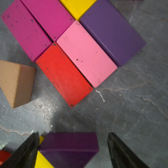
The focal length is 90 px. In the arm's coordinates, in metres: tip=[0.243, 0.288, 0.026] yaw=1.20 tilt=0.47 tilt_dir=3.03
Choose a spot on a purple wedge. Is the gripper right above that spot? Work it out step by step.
Purple wedge: at (69, 145)
Where the gripper would land: (74, 137)
Error right in the picture ≈ -0.003 m
Error up in the picture ≈ -0.003 m
Picture right, in the arm's axes = (cos(yaw), sin(yaw)) = (cos(1.20), sin(1.20)) = (0.362, 0.932)
Picture up, in the arm's axes = (-sin(yaw), cos(yaw)) = (-0.932, 0.362)
Move = error right · picture right + error up · picture up = -0.003 · (0.362, 0.932) + (-0.003) · (-0.932, 0.362) = (0.002, -0.004) m
Goal = tip + move = (0.243, 0.288) + (0.002, -0.004) = (0.245, 0.284) m
Distance to move = √(0.002² + (-0.004)²) = 0.004 m
Lined up (within 0.02 m)? 0.004 < 0.02, so yes
